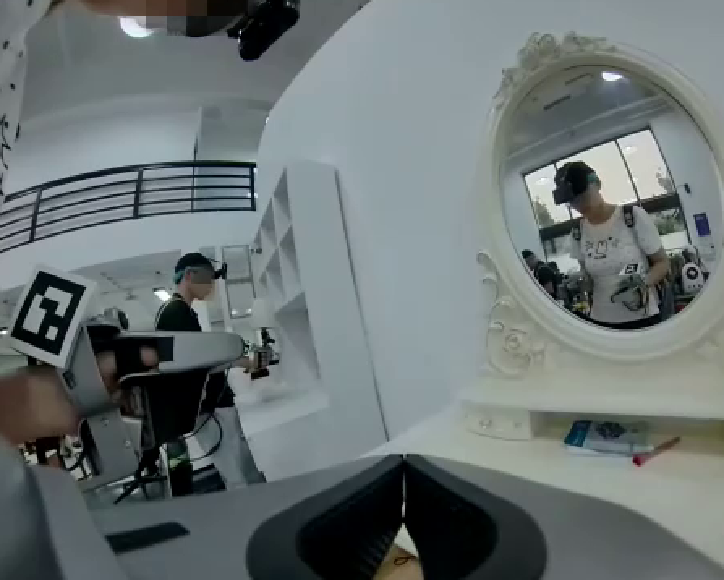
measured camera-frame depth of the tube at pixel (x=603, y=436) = 0.26 m
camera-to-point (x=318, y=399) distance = 1.10 m
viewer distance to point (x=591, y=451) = 0.24 m
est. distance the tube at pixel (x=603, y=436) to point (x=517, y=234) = 0.46 m
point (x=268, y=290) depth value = 1.87 m
